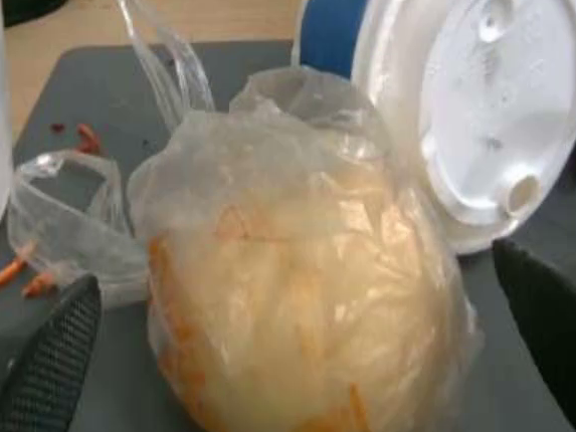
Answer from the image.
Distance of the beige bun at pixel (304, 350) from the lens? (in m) It's roughly 0.098 meters from the lens.
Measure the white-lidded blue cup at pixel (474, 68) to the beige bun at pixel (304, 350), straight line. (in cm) I get 9.1 centimeters.
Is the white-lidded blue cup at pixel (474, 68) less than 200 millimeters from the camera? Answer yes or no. Yes
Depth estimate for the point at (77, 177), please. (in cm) That's 21.0 centimeters.
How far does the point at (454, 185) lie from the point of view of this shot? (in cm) 15.9 centimeters or so.
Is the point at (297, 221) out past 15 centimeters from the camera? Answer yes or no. No
